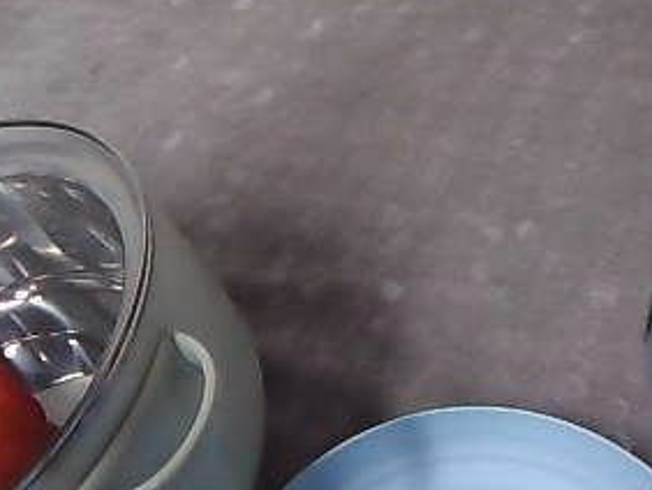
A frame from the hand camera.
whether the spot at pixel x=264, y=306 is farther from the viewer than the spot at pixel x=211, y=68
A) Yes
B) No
B
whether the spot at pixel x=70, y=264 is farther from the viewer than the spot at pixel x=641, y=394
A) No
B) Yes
B
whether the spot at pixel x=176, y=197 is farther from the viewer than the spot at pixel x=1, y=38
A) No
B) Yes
A
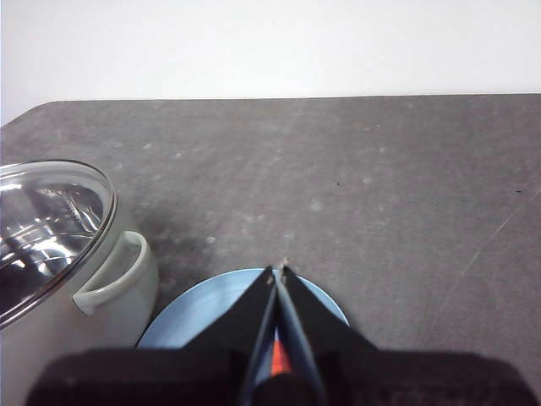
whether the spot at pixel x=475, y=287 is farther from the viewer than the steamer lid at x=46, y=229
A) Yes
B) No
B
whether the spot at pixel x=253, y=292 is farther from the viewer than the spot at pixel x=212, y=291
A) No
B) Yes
A
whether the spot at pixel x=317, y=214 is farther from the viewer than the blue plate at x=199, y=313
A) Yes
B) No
A
